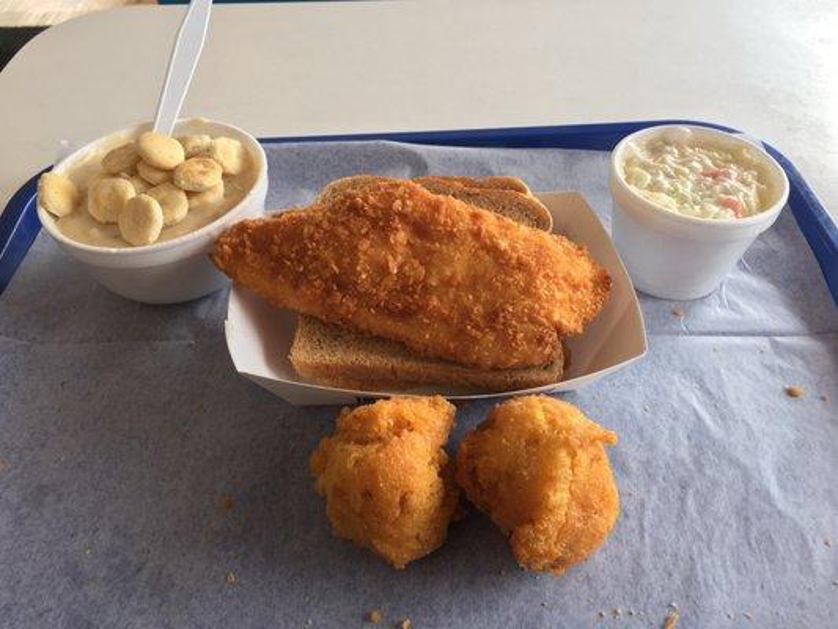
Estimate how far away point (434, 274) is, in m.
0.289
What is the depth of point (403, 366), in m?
0.297
